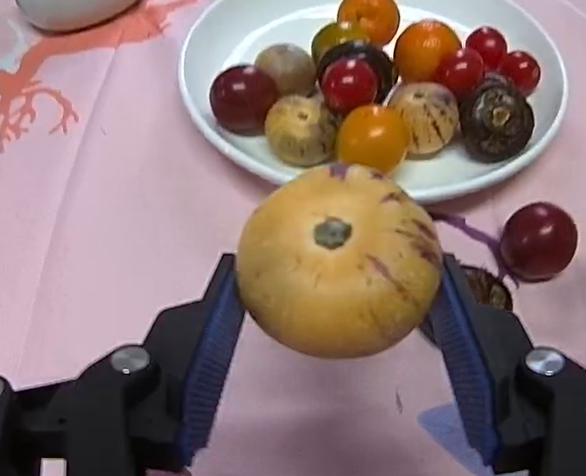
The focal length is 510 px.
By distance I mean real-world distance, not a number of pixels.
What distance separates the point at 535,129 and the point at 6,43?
0.440 metres

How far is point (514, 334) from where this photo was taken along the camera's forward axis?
88mm

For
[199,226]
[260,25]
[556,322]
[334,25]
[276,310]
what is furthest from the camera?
[260,25]

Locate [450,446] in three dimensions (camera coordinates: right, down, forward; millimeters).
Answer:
(66, 95, 204)

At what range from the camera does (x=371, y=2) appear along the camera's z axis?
12.31 inches

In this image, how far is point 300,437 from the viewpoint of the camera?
0.212 m

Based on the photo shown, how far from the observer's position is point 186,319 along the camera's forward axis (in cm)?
9.6

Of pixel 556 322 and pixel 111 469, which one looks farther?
pixel 556 322

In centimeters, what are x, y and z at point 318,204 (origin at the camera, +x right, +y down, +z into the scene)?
(0.6, -0.7, 11.0)

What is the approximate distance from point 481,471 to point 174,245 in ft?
0.619

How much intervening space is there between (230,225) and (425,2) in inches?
9.71

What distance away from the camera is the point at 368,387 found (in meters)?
0.223

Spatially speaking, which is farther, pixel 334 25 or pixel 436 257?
pixel 334 25

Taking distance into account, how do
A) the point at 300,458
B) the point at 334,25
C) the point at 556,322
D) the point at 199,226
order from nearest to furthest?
the point at 300,458 < the point at 556,322 < the point at 199,226 < the point at 334,25

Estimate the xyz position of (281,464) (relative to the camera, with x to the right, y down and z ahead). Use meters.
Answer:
(-0.007, 0.100, 0.206)

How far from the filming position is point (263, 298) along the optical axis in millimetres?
106

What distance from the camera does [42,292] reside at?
250mm

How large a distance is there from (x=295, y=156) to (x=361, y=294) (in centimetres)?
17.9

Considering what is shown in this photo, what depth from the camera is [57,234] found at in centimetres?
27.0

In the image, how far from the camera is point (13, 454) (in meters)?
0.066

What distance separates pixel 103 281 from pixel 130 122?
0.116 metres

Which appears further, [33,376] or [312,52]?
[312,52]

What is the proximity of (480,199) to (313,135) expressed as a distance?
102mm
